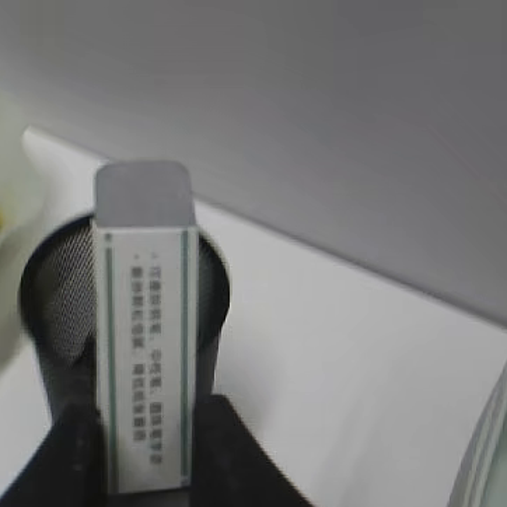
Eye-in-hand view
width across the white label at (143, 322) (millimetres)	15
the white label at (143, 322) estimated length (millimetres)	41
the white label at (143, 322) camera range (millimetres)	105
